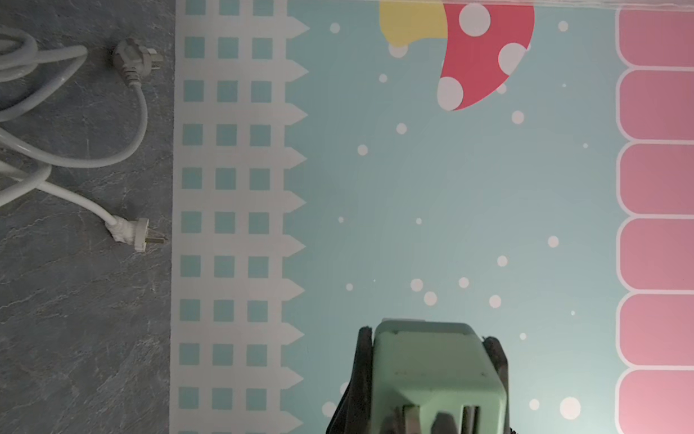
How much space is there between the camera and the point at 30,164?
0.331 meters

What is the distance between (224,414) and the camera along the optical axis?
1.915ft

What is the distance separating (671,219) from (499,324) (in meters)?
0.295

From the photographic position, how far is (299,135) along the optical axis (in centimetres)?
58.5

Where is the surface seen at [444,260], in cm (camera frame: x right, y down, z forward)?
(14.5, 6.0, 53.6)

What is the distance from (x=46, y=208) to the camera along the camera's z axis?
14.66 inches

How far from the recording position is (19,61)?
11.25 inches

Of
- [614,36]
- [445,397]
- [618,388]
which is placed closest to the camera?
[445,397]

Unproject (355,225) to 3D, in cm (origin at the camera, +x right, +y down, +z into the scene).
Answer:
(1.6, 1.2, 56.3)

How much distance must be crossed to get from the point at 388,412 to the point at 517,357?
46.6cm

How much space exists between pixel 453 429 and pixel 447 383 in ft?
0.135

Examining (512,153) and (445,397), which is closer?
(445,397)

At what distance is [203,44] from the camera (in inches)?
24.26

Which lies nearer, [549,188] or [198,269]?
[549,188]

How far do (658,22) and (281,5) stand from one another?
0.570m

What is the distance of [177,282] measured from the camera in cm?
60.5

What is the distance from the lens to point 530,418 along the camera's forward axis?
50.2cm

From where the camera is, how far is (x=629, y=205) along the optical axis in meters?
0.491

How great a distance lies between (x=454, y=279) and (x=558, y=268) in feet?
0.505

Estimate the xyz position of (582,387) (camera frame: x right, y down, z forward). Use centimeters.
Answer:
(34.2, 23.3, 49.0)

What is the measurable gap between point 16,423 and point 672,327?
0.738 m

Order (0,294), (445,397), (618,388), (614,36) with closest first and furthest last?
(445,397) < (0,294) < (618,388) < (614,36)

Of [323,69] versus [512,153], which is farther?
[323,69]
